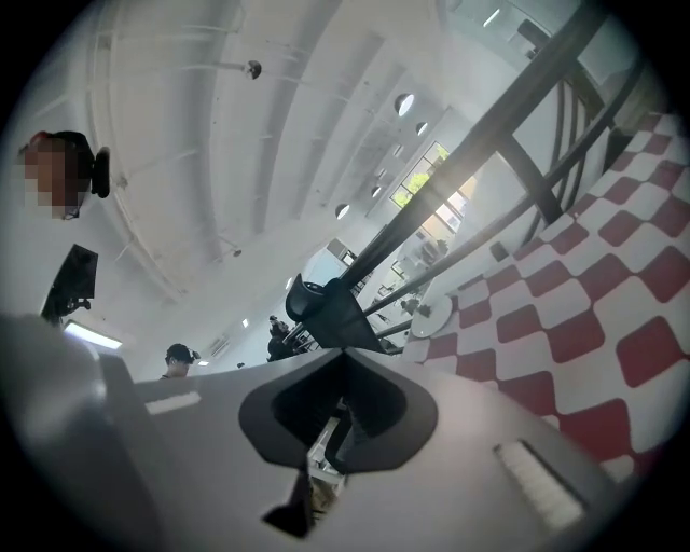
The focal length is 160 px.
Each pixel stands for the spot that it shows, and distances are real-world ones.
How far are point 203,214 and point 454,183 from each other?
12.307 feet

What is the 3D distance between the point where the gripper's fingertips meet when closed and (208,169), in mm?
3318

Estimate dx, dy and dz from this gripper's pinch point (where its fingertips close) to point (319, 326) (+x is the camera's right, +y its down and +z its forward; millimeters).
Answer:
(-142, 250, 792)

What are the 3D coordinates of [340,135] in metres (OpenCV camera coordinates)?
(-0.152, -3.622, 3.556)

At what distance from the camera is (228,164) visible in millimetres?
2210

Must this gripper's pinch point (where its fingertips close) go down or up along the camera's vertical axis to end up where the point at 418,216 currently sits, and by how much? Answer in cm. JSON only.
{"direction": "up", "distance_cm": 23.7}

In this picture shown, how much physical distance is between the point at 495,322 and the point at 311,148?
4718mm

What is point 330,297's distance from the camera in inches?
28.95

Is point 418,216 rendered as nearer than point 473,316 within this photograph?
No

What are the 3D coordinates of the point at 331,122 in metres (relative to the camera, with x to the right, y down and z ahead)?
(-0.350, -3.663, 3.137)

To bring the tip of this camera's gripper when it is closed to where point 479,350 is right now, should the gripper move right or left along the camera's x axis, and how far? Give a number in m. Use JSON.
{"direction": "right", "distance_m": 0.281}

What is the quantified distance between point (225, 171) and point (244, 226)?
1.619m

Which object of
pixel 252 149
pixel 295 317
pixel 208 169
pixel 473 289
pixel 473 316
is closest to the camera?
pixel 473 316

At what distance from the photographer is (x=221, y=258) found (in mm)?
3499

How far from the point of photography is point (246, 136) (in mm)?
2096

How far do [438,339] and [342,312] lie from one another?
431mm

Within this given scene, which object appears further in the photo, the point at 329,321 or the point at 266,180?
the point at 266,180

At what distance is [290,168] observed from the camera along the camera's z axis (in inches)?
141.14

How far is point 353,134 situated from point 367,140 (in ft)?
2.061

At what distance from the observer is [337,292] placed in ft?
2.289

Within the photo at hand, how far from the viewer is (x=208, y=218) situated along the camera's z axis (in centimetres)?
259.2

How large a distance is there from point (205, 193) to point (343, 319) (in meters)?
3.270

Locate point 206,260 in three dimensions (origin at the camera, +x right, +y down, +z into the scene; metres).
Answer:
(-3.312, -0.299, 3.193)

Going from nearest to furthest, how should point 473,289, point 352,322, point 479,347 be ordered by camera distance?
1. point 479,347
2. point 473,289
3. point 352,322

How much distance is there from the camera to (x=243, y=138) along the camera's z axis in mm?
2080

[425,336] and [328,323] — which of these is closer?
[425,336]

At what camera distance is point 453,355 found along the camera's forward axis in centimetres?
31.6
